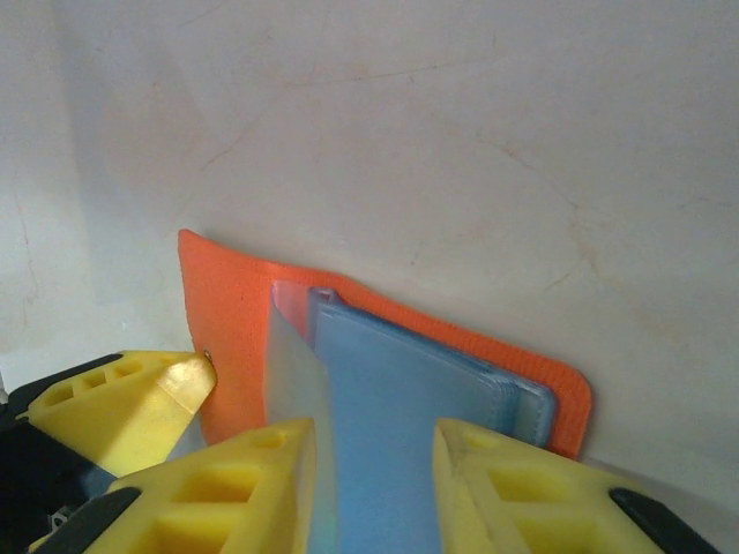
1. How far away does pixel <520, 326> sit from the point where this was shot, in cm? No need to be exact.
10 centimeters.
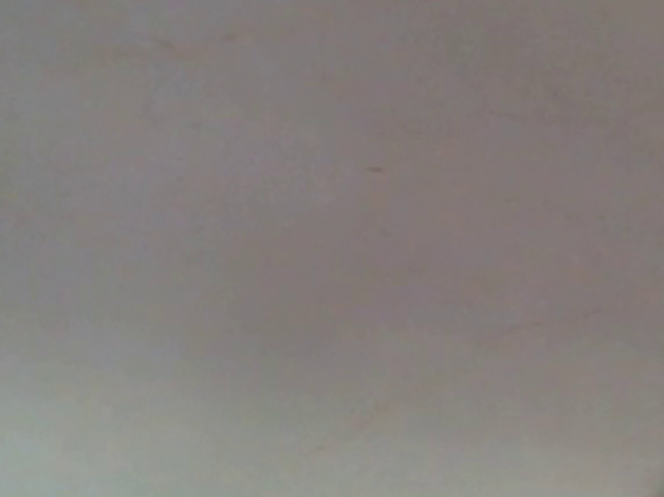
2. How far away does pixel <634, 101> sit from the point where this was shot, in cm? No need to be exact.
21 centimeters.
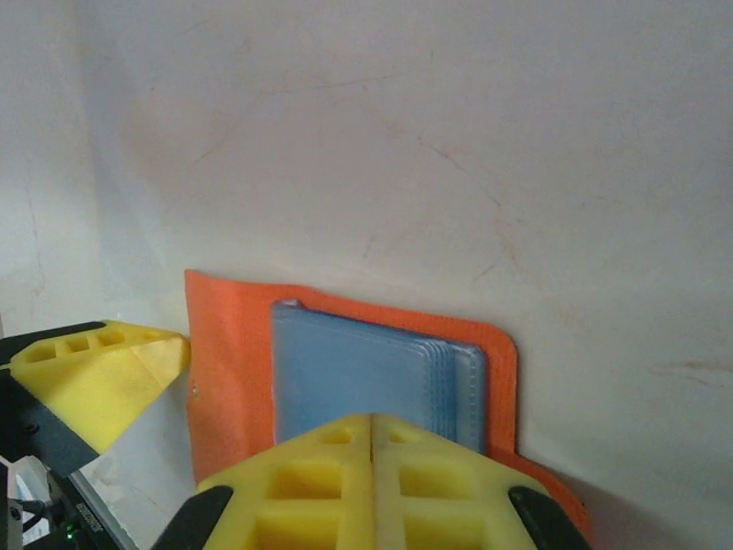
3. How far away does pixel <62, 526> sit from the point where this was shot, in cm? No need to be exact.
36 centimeters.
